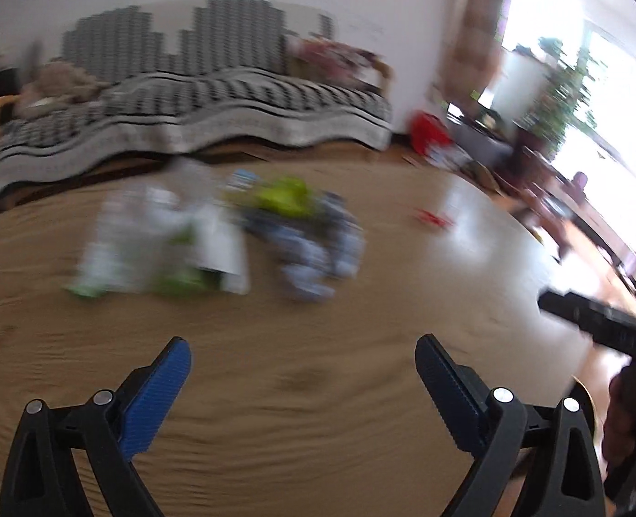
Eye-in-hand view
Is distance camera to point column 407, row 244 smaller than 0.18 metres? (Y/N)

N

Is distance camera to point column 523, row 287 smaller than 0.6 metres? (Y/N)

Y

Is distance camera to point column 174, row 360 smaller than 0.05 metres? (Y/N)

N

